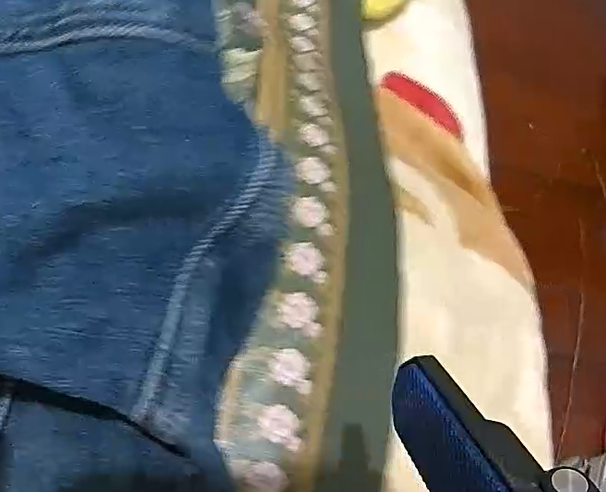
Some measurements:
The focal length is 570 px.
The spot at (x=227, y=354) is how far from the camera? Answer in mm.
172
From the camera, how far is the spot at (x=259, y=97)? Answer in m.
0.224
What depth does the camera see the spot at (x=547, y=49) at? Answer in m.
1.309
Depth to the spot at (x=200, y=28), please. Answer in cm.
16.7
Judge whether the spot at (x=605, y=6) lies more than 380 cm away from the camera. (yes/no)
no
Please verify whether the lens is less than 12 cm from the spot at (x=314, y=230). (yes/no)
no
